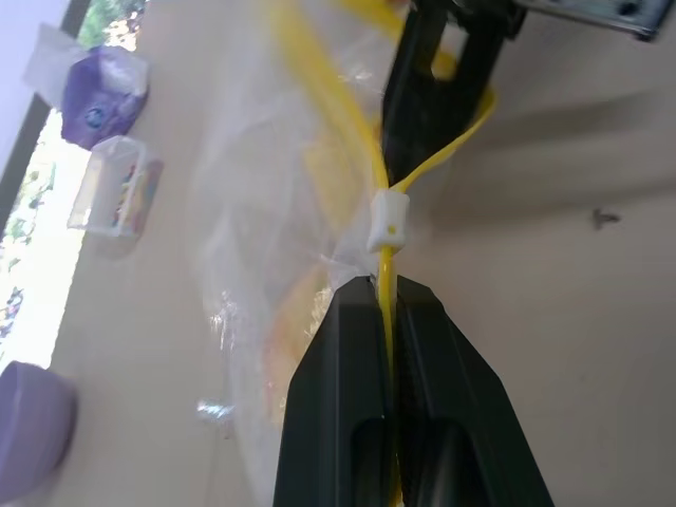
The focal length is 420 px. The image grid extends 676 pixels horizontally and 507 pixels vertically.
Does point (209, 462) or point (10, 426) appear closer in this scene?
point (209, 462)

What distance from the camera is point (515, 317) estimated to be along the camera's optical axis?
0.131 metres

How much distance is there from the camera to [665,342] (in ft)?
0.344

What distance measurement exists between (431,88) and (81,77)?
1.394 ft

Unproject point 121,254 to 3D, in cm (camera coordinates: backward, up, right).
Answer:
(-36.5, 0.0, -19.0)

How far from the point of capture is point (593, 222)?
124 mm

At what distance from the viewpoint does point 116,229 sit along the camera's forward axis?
0.371 metres

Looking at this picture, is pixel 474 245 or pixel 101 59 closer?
pixel 474 245

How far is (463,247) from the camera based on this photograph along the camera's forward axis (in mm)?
149

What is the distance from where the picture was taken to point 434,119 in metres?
0.126

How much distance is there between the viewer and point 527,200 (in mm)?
139

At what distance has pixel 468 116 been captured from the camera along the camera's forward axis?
0.421ft

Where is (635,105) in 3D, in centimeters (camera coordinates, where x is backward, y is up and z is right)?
(-12.4, 4.5, 9.0)

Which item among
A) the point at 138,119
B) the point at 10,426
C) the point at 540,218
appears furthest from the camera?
the point at 138,119

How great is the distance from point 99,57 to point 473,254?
0.445m

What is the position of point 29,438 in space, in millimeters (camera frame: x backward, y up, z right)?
(-325, -147, -244)

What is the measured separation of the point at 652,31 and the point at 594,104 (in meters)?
0.036

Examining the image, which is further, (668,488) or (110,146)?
(110,146)

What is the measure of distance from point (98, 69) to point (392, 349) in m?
0.471

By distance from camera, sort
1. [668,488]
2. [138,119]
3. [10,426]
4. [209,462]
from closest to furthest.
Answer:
[668,488] → [209,462] → [10,426] → [138,119]

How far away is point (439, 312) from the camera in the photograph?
74mm

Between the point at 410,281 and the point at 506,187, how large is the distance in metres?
0.080

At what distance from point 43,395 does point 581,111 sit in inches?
15.85
